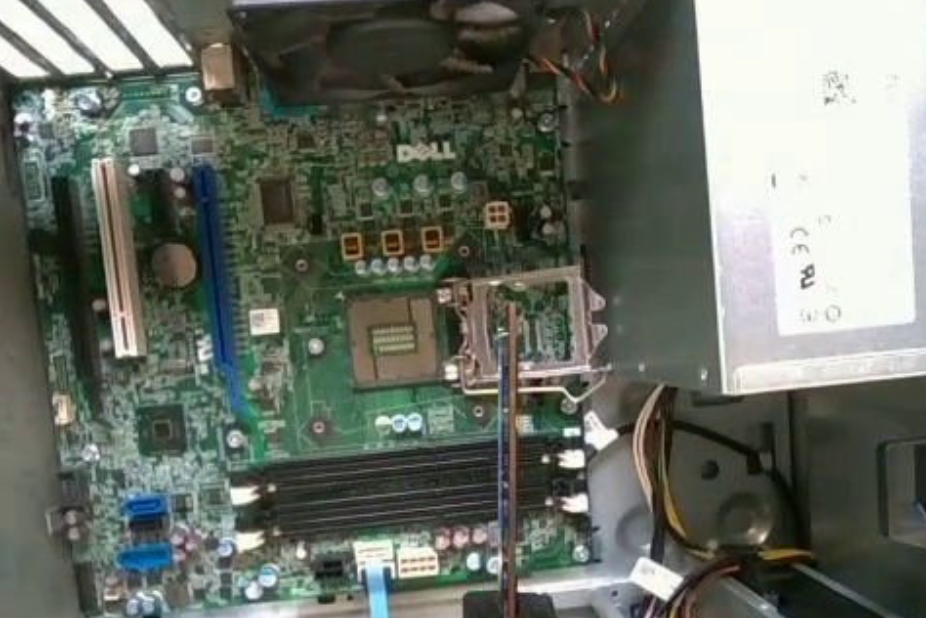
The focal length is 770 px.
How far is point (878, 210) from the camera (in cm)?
22.5
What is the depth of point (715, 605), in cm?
34.7
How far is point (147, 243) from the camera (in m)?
0.346
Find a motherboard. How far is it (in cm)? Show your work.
Position in the image: (276, 286)
Edges: (48, 356), (597, 308)
Size in pixels = √((597 - 48)² + (356 - 308)²) = 551 px
Actual size ≈ 24.8 cm
Depth = focal length × actual size / size in pixels = 770 × 24.8 / 551 = 34.7 cm
